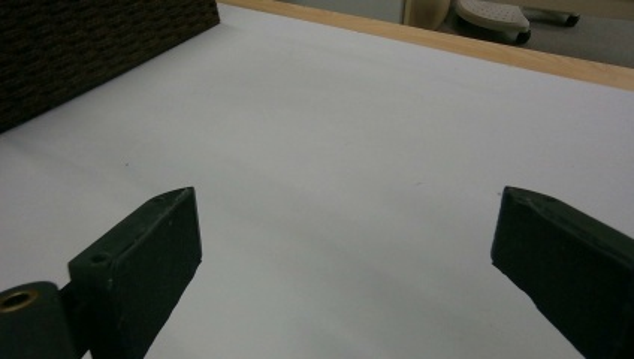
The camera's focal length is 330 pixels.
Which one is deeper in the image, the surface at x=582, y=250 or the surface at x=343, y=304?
The surface at x=343, y=304.
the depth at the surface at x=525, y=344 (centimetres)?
17.5 cm.
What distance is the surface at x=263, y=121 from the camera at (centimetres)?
33.2 cm.
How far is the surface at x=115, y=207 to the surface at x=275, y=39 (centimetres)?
31.3 cm.
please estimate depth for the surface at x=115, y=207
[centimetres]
26.8 cm.
